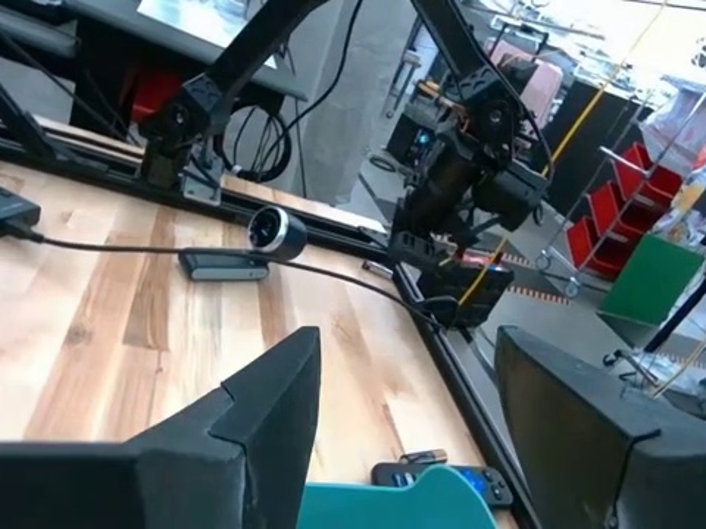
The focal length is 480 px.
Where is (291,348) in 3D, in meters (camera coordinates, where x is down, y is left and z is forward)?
(0.016, 0.012, 0.091)

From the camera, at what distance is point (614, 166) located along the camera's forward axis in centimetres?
413.1

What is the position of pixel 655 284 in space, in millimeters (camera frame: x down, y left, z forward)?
(166, -2529, 3894)

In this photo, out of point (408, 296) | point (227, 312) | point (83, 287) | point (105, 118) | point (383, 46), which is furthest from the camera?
point (383, 46)

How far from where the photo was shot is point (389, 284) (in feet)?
2.434

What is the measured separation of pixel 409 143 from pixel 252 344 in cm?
526.8

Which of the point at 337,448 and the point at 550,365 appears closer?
the point at 550,365

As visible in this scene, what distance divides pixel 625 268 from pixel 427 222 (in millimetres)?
3931

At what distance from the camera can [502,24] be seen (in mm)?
4973

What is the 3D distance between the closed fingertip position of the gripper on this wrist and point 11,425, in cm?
33.5

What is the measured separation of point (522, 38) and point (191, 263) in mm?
5412

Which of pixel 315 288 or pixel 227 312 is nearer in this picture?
pixel 227 312

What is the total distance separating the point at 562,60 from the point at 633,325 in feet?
9.110

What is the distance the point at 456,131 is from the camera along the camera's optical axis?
1.879 ft

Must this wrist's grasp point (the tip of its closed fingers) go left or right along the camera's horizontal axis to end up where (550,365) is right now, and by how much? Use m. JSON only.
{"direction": "right", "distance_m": 0.021}

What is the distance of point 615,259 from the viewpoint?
4.136 meters

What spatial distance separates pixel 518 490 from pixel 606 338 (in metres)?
3.627

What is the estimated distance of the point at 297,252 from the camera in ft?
1.952

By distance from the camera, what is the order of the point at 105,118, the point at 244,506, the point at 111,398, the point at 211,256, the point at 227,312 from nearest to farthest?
the point at 244,506, the point at 111,398, the point at 227,312, the point at 211,256, the point at 105,118

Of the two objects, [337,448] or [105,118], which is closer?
[337,448]

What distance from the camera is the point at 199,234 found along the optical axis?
633 millimetres

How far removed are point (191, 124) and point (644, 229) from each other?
169.92 inches

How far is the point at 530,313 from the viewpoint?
11.070ft

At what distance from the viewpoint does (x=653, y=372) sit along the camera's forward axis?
2.934 meters

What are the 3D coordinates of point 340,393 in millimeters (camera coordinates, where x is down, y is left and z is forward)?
(131, 13, 483)

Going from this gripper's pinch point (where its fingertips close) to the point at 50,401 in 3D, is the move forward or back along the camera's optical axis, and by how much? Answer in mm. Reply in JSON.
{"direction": "forward", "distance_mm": 238}

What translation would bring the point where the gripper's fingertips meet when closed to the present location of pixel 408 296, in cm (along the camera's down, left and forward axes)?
(2.8, -7.0, 59.7)
